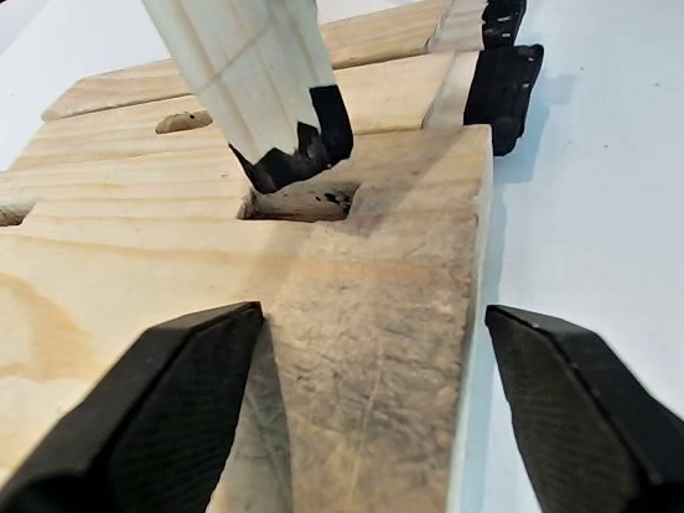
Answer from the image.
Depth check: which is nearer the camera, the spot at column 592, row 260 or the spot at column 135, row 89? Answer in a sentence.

The nearer to the camera, of the spot at column 592, row 260 and the spot at column 135, row 89, is the spot at column 592, row 260.

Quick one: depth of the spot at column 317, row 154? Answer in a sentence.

In camera coordinates, the spot at column 317, row 154 has a depth of 11 cm.

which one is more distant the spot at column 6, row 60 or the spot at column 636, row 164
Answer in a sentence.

When the spot at column 6, row 60 and the spot at column 636, row 164 are compared by camera distance, the farther is the spot at column 6, row 60.

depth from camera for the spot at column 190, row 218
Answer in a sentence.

From the look of it, the spot at column 190, row 218 is 13 cm from the camera.

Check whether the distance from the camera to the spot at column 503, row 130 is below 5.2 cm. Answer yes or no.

no

